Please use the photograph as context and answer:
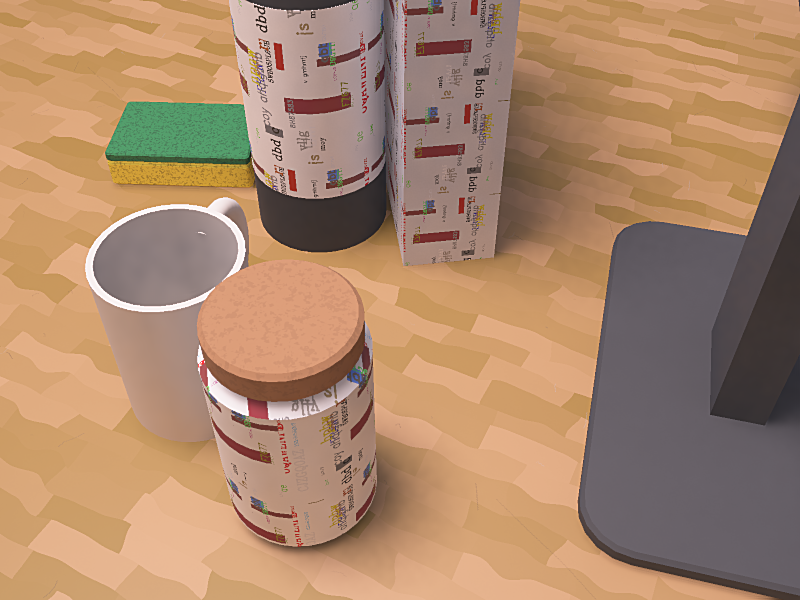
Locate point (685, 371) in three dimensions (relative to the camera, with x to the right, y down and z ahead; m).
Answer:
(0.141, 0.035, 0.443)

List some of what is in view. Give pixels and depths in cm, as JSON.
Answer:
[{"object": "mug", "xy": [164, 275], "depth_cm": 43.2}, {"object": "sponge", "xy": [181, 145], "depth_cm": 54.8}]

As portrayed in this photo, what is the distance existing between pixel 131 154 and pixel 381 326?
194 millimetres

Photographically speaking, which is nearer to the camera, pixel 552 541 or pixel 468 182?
pixel 552 541

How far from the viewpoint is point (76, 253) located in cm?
51.7

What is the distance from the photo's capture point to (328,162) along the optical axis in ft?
1.550

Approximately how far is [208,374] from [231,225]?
9.2 centimetres

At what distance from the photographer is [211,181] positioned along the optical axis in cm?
55.4

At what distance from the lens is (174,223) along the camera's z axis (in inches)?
16.24

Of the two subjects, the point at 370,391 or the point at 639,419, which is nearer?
the point at 370,391

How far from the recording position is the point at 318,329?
1.052 feet

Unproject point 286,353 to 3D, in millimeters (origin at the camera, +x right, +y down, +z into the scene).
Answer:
(-39, 19, 313)

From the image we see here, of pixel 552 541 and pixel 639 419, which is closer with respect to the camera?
pixel 552 541

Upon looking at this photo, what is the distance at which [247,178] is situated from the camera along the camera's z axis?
0.551 meters

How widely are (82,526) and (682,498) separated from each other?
26.3 cm

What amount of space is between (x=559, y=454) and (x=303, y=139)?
202 millimetres

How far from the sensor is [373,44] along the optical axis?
0.443 metres

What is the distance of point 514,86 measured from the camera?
0.638 meters
